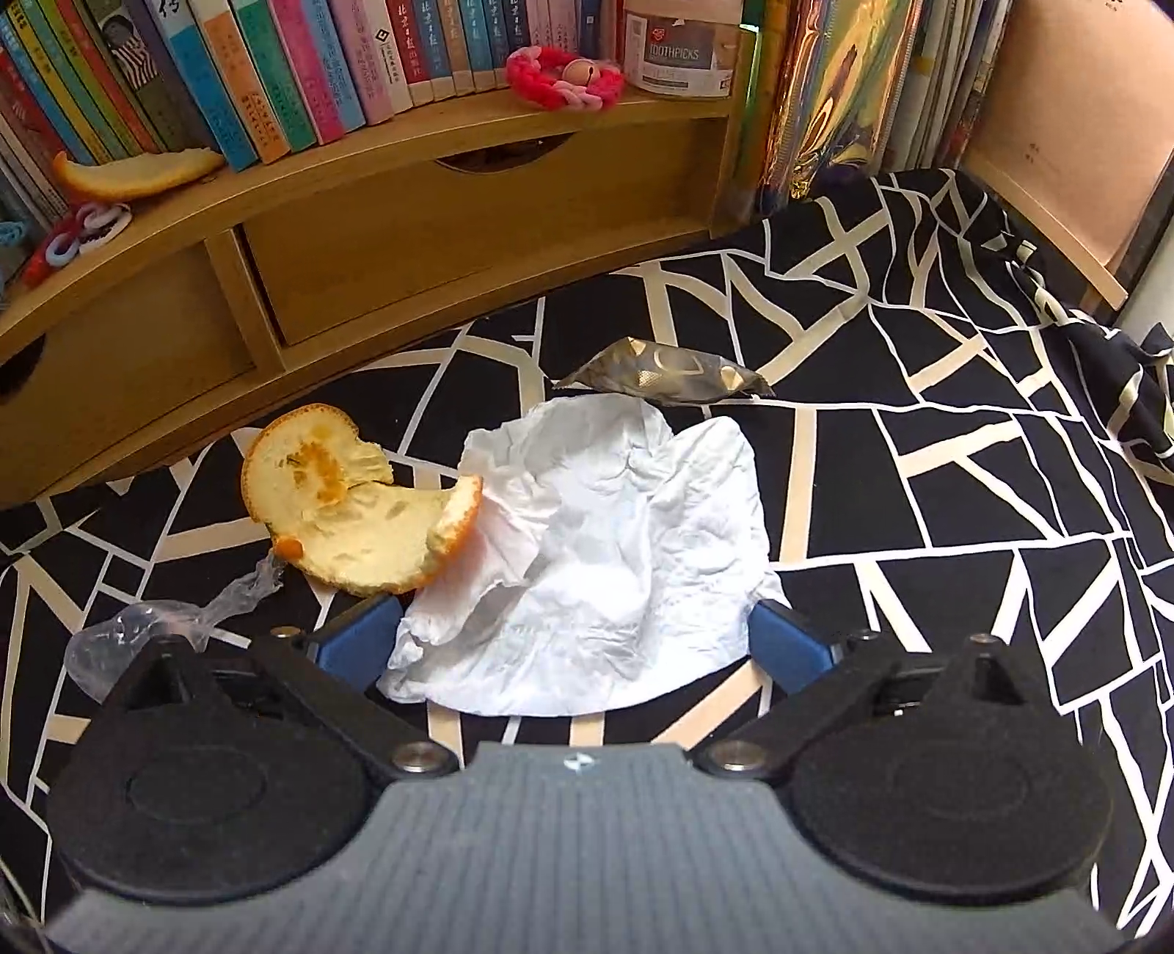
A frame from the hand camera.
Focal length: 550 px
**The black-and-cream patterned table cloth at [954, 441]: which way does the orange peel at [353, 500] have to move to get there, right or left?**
right

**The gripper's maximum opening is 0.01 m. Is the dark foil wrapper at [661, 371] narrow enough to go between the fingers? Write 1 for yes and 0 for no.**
0

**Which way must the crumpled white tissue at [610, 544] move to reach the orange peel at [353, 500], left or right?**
left

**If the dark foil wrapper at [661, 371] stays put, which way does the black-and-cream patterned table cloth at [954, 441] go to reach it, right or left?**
left

